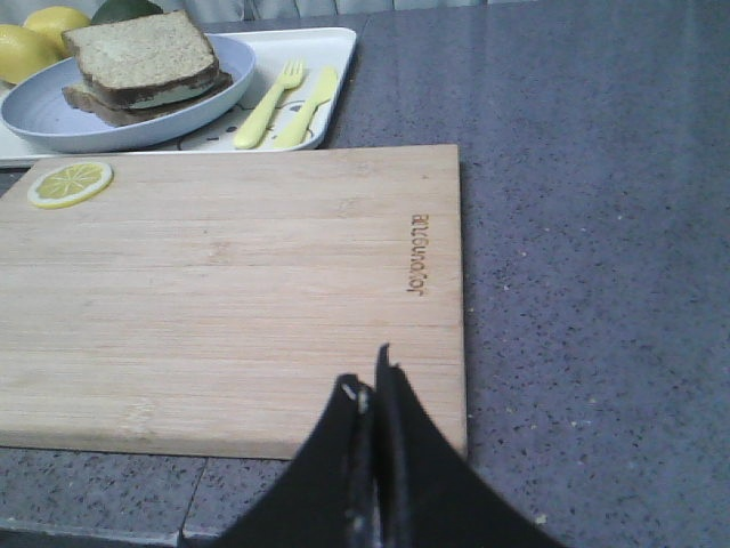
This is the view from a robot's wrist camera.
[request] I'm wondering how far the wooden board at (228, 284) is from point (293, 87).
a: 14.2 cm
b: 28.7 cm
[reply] b
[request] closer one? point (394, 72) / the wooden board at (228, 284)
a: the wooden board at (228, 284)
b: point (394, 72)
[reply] a
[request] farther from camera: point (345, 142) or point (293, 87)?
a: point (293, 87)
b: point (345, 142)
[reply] a
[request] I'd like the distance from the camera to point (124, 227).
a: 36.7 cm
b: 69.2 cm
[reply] a
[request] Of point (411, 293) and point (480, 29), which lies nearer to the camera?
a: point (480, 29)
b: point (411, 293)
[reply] b
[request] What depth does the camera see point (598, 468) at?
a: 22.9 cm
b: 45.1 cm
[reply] a
